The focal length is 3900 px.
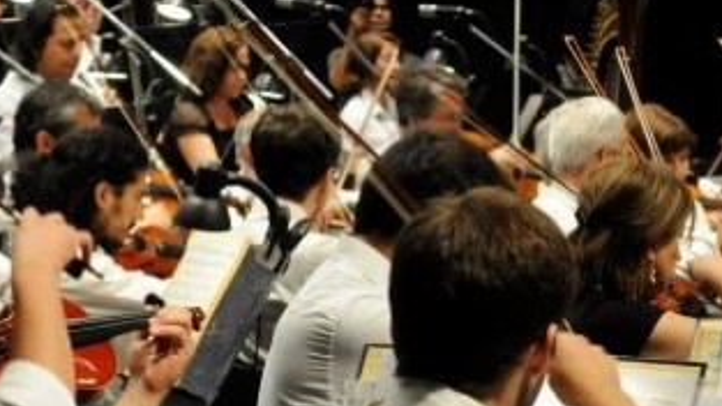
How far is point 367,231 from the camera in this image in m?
7.26

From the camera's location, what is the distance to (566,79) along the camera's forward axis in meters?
17.6

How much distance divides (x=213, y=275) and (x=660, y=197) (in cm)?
97

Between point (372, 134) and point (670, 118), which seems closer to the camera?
point (670, 118)

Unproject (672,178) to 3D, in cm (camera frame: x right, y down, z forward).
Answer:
(63, -5, 788)

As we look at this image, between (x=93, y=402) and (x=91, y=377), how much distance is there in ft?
0.36

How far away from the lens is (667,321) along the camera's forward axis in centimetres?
742

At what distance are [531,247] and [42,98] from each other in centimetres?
698

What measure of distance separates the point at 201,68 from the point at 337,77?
3.09 metres

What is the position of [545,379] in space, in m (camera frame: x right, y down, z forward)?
(0.23, 0.22, 4.77)

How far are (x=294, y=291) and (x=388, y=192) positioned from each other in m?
2.41

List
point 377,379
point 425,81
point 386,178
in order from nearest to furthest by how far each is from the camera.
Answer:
1. point 377,379
2. point 386,178
3. point 425,81

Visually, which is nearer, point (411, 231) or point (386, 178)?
point (411, 231)

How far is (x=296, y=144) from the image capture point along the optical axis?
9720 millimetres

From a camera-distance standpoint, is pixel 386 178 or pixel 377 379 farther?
pixel 386 178

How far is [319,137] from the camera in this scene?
31.8 ft

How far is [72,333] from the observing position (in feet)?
19.9

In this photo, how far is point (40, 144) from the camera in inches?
443

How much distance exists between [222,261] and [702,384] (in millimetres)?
2053

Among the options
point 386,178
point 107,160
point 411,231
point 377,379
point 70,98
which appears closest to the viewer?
point 411,231

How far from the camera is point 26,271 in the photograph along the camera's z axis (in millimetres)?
4688

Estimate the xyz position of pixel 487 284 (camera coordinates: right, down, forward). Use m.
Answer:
(0.15, 0.09, 4.47)

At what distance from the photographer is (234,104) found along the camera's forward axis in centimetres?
1493
